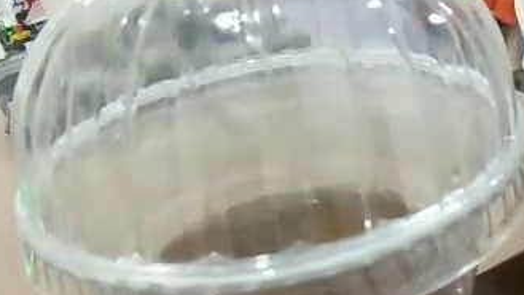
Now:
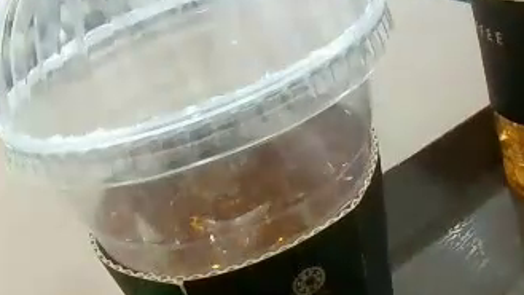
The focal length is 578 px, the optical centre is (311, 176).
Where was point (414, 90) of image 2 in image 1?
hidden
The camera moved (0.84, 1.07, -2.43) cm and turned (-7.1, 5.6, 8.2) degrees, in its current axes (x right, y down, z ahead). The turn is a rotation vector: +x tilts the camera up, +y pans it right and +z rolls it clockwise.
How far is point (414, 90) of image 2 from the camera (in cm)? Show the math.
Match in image 1: hidden, so can't triangulate
Estimated depth: about 39.5 cm
